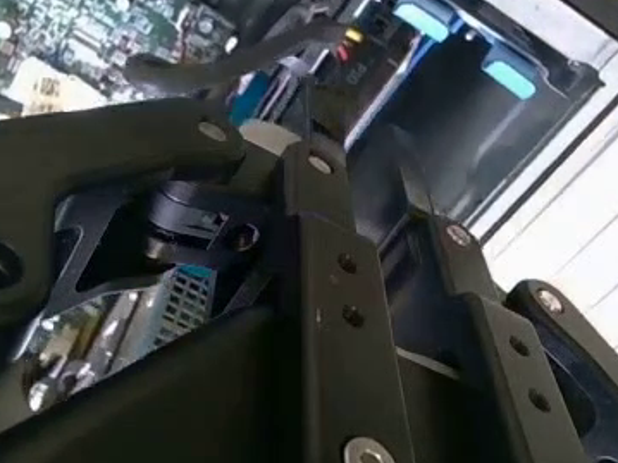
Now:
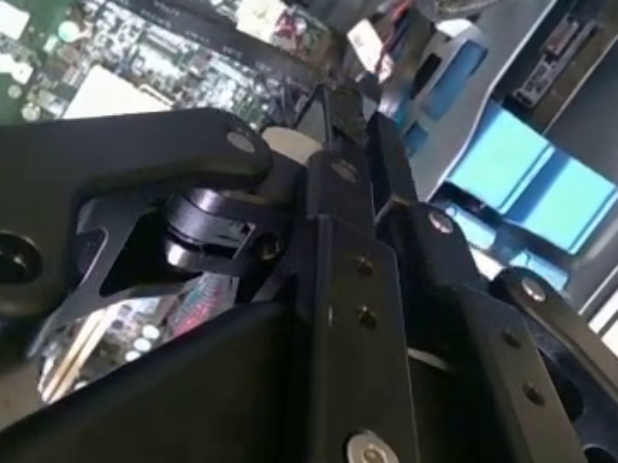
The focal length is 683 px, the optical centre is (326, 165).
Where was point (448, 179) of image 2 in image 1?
hidden
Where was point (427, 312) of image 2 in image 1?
on the gripper
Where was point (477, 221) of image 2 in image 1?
hidden
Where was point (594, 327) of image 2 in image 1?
hidden
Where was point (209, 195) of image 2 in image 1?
moved
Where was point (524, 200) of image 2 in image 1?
hidden
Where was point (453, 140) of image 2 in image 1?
hidden
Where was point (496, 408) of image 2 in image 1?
on the gripper
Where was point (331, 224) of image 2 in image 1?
on the gripper
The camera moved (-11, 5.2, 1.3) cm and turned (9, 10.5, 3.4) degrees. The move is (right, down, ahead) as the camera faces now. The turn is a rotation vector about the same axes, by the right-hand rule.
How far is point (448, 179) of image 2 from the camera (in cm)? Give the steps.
Same point in image 1: hidden, so can't triangulate
Depth by eye ≈ 20.5 cm
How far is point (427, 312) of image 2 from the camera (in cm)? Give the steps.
Same point in image 1: it moves with the camera, so can't triangulate
Depth by eye ≈ 10.4 cm
